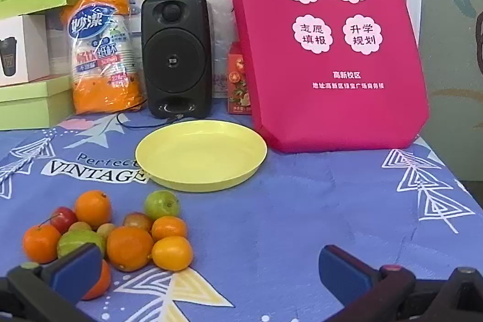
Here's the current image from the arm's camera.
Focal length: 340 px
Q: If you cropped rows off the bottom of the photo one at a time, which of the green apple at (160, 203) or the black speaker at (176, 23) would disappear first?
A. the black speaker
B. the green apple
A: B
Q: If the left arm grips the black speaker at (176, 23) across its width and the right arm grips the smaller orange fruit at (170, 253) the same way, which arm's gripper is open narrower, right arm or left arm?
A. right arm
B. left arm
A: A
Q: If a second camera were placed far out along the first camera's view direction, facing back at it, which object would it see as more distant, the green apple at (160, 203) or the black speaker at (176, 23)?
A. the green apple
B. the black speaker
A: A
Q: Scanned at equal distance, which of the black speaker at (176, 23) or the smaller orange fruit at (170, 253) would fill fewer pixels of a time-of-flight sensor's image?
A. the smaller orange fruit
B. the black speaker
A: A
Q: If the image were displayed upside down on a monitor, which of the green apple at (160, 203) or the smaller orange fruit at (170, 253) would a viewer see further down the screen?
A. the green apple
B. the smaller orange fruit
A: A
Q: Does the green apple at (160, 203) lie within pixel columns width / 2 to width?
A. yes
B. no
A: B
